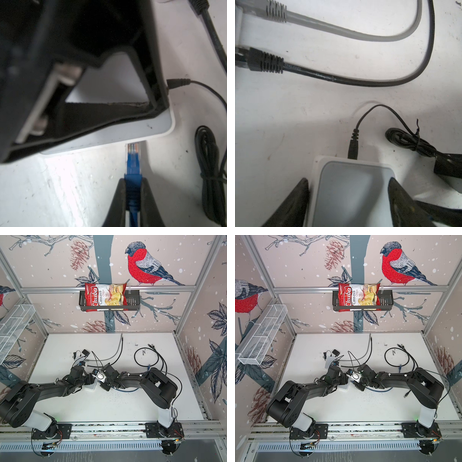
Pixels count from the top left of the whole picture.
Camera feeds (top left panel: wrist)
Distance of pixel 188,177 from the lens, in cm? It's about 10.0 cm away.
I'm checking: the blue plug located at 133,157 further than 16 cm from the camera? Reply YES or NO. NO
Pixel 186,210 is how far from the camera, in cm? Roughly 9.6 cm.
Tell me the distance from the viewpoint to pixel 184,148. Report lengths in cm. Its depth is about 10.4 cm.
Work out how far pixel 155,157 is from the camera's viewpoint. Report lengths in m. Estimated at 0.106 m.
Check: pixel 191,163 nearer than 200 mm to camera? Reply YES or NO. YES
